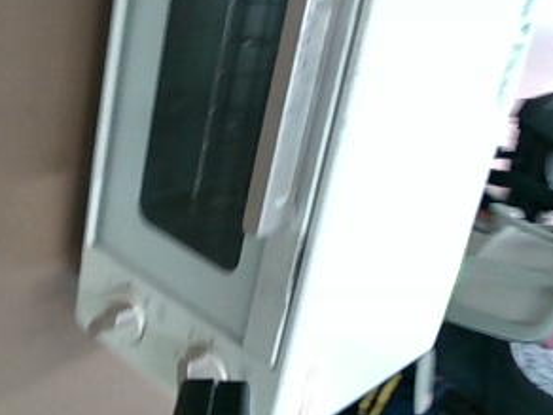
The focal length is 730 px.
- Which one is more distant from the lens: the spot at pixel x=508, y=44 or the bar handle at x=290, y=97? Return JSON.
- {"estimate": "spot at pixel x=508, y=44"}
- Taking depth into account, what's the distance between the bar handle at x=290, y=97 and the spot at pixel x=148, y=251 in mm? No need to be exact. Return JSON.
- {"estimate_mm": 172}
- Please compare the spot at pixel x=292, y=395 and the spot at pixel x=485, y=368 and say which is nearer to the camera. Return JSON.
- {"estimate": "spot at pixel x=292, y=395"}
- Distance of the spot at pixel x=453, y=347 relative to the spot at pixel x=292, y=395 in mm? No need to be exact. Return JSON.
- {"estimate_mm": 1291}
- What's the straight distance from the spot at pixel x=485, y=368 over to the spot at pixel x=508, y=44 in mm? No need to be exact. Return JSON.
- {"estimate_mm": 1265}
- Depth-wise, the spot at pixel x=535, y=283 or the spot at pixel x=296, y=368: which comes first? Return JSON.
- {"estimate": "spot at pixel x=296, y=368"}
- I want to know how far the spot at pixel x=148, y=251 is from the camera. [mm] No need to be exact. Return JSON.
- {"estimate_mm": 458}
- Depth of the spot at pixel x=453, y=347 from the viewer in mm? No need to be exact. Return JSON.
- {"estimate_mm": 1629}
